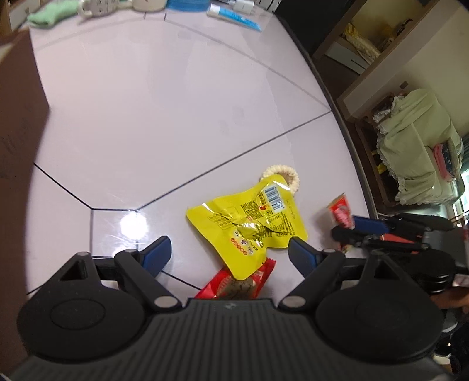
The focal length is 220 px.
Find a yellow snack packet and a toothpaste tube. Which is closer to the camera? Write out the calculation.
Yellow snack packet: pixel (241, 224), depth ≈ 20.1 cm
Toothpaste tube: pixel (215, 11), depth ≈ 37.7 cm
Depths: 20.1 < 37.7
Closer to the camera: yellow snack packet
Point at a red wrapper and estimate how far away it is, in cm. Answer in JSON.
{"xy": [223, 286], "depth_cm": 17.4}
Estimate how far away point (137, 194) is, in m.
0.195
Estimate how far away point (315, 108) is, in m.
0.367
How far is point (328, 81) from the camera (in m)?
2.106
